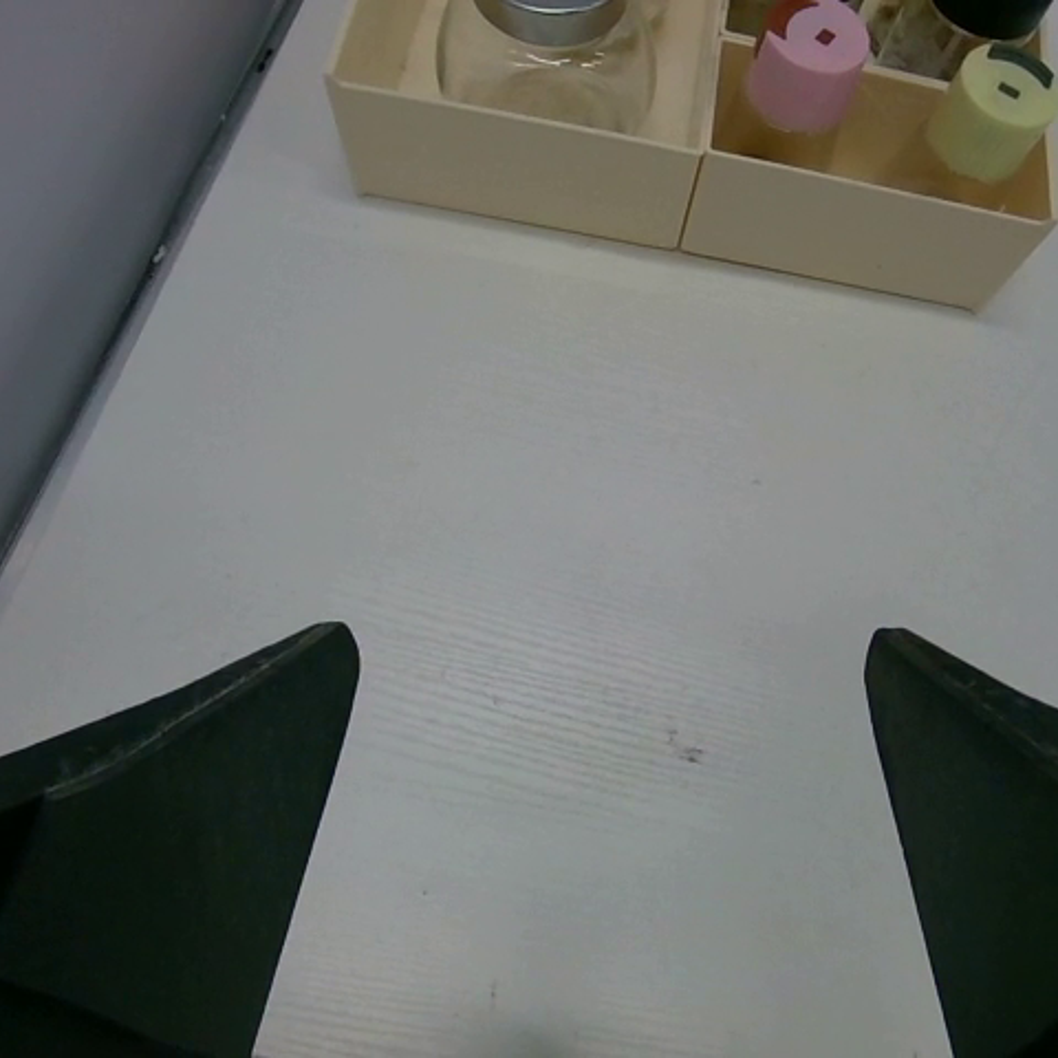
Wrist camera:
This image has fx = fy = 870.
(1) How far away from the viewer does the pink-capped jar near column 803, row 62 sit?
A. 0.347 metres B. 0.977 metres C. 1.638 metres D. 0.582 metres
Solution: A.
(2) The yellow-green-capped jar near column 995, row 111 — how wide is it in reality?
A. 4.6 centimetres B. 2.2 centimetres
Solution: A.
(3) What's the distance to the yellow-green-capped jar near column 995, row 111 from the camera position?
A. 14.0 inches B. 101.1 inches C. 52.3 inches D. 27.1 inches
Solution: A.
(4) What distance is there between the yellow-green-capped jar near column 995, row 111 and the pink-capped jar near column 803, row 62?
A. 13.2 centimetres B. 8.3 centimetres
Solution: B.
